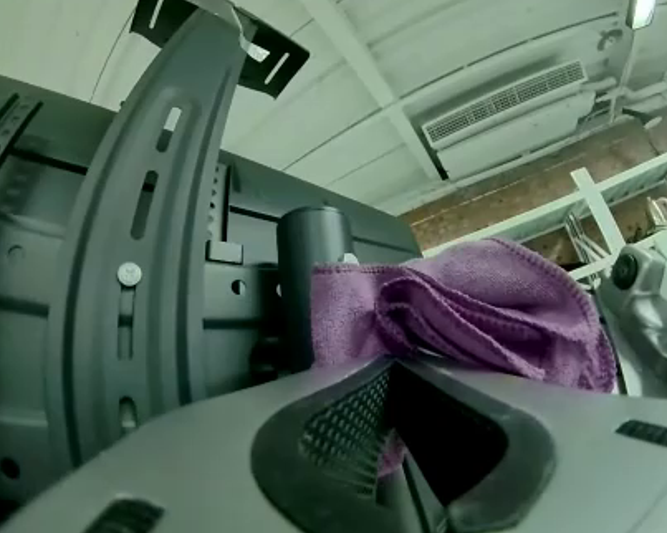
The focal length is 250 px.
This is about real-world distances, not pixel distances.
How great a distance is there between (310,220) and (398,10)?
1530 millimetres

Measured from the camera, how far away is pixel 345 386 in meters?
0.084

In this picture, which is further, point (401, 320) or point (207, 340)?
point (207, 340)

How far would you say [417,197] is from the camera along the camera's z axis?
7.401ft

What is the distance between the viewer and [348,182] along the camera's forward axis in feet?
7.709

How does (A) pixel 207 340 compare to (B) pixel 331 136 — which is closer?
(A) pixel 207 340

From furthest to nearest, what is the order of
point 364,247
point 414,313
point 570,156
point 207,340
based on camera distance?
1. point 570,156
2. point 364,247
3. point 207,340
4. point 414,313

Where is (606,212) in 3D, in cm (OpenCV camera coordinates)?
(149.3, -26.2, 85.9)

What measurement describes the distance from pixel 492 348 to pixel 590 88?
7.768 ft

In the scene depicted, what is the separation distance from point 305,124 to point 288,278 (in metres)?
1.816

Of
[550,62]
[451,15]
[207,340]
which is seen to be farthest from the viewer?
[550,62]

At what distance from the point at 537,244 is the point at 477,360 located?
85.67 inches

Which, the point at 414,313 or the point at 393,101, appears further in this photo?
the point at 393,101

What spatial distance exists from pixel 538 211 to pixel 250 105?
1.929 metres

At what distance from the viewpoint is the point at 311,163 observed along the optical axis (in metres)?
2.040

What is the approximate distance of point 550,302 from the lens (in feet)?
0.257

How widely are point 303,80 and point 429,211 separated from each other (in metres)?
1.584

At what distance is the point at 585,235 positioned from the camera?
50.97 inches

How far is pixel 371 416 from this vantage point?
9.2 centimetres

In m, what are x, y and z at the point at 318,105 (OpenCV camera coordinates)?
(-0.136, -1.068, 1.486)

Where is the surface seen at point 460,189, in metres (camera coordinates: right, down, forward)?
(1.178, -0.717, 2.057)

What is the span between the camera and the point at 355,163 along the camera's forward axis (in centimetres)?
209.6

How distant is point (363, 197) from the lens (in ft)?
8.518
